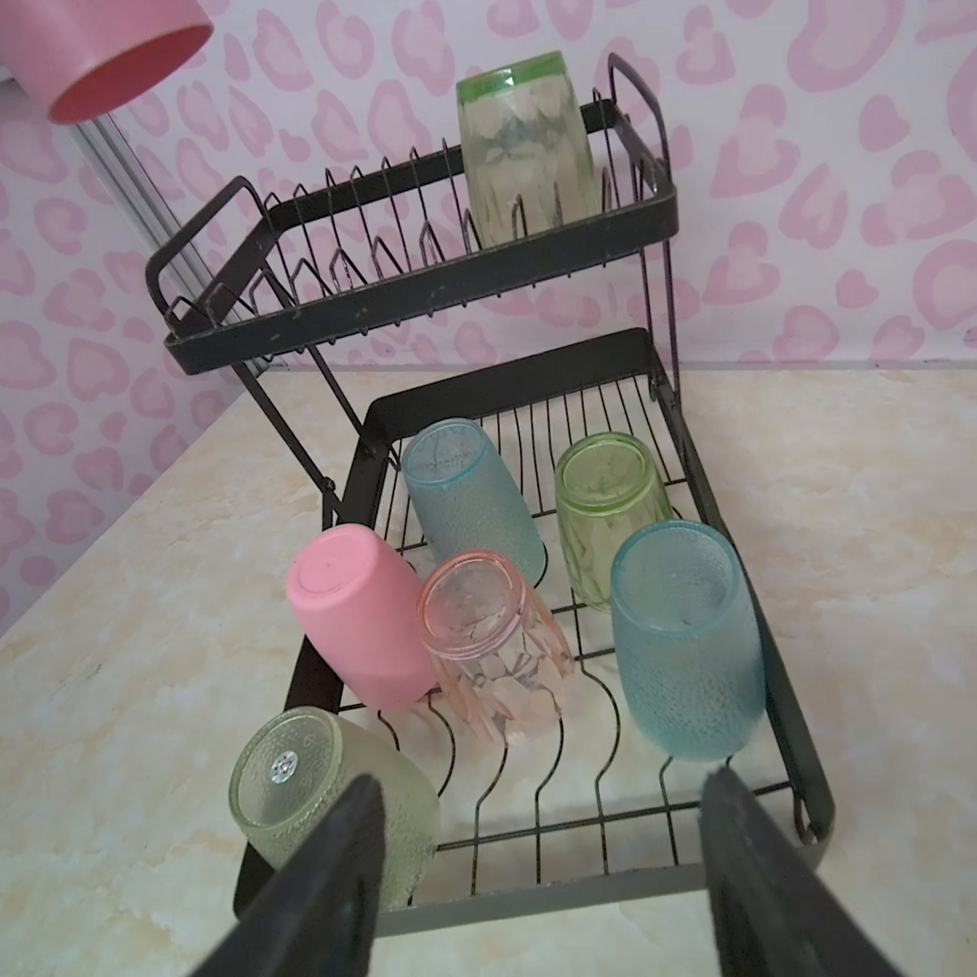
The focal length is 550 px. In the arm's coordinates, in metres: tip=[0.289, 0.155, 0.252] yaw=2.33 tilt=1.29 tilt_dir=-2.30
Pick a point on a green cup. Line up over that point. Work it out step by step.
Green cup: at (525, 153)
Going straight down, the gripper lands: below the image
Offset right in the image ≈ -0.003 m
Offset up in the image ≈ 0.301 m
Image right, in the arm's axes = (cos(yaw), sin(yaw)) = (cos(2.33), sin(2.33)) = (-0.688, 0.725)
Image up, in the arm's axes = (-sin(yaw), cos(yaw)) = (-0.725, -0.688)
Move = offset right · image right + offset up · image up = -0.003 · (-0.688, 0.725) + 0.301 · (-0.725, -0.688) = (-0.216, -0.209) m
Target = tip + move = (0.289, 0.155) + (-0.216, -0.209) = (0.073, -0.054) m
Length of the move = √((-0.216)² + (-0.209)²) = 0.301 m
Lined up before the move (within 0.02 m)? 0.301 ≥ 0.02, so no
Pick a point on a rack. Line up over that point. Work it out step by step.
Rack: at (419, 291)
Going straight down, the gripper lands: below the image
Offset right in the image ≈ -0.061 m
Offset up in the image ≈ 0.221 m
Image right, in the arm's axes = (cos(yaw), sin(yaw)) = (cos(2.33), sin(2.33)) = (-0.688, 0.725)
Image up, in the arm's axes = (-sin(yaw), cos(yaw)) = (-0.725, -0.688)
Move = offset right · image right + offset up · image up = -0.061 · (-0.688, 0.725) + 0.221 · (-0.725, -0.688) = (-0.118, -0.196) m
Target = tip + move = (0.289, 0.155) + (-0.118, -0.196) = (0.171, -0.041) m
Length of the move = √((-0.118)² + (-0.196)²) = 0.229 m
Lined up before the move (within 0.02 m)? 0.229 ≥ 0.02, so no
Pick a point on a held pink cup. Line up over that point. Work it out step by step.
Held pink cup: at (114, 51)
Going straight down, the gripper lands: below the image
Offset right in the image ≈ -0.135 m
Offset up in the image ≈ 0.218 m
Image right, in the arm's axes = (cos(yaw), sin(yaw)) = (cos(2.33), sin(2.33)) = (-0.688, 0.725)
Image up, in the arm's axes = (-sin(yaw), cos(yaw)) = (-0.725, -0.688)
Move = offset right · image right + offset up · image up = -0.135 · (-0.688, 0.725) + 0.218 · (-0.725, -0.688) = (-0.065, -0.248) m
Target = tip + move = (0.289, 0.155) + (-0.065, -0.248) = (0.224, -0.093) m
Length of the move = √((-0.065)² + (-0.248)²) = 0.256 m
Lined up before the move (within 0.02 m)? 0.256 ≥ 0.02, so no
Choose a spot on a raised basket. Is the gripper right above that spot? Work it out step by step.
Raised basket: at (639, 212)
Going straight down, the gripper lands: below the image
Offset right in the image ≈ 0.047 m
Offset up in the image ≈ 0.228 m
Image right, in the arm's axes = (cos(yaw), sin(yaw)) = (cos(2.33), sin(2.33)) = (-0.688, 0.725)
Image up, in the arm's axes = (-sin(yaw), cos(yaw)) = (-0.725, -0.688)
Move = offset right · image right + offset up · image up = 0.047 · (-0.688, 0.725) + 0.228 · (-0.725, -0.688) = (-0.198, -0.123) m
Target = tip + move = (0.289, 0.155) + (-0.198, -0.123) = (0.091, 0.032) m
Length of the move = √((-0.198)² + (-0.123)²) = 0.233 m
Lined up (within 0.02 m)? 0.233 ≥ 0.02, so no
